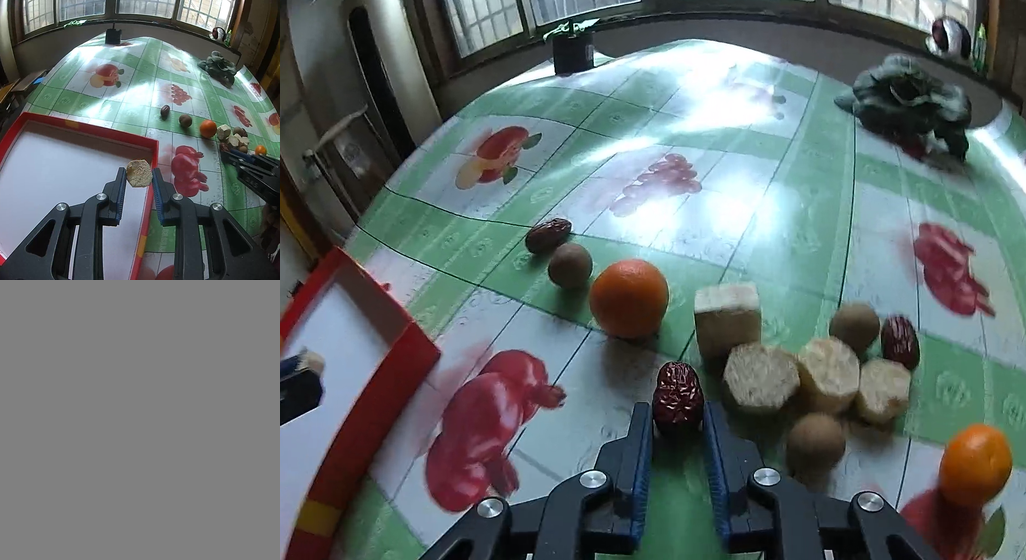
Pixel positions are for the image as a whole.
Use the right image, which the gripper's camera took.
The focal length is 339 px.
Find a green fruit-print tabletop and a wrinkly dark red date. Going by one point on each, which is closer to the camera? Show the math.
Green fruit-print tabletop: pixel (805, 203), depth ≈ 20.6 cm
Wrinkly dark red date: pixel (678, 392), depth ≈ 12.3 cm
Compare the depths: 12.3 < 20.6
Closer: wrinkly dark red date
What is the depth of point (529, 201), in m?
0.247
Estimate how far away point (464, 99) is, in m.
1.259
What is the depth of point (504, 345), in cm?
16.3
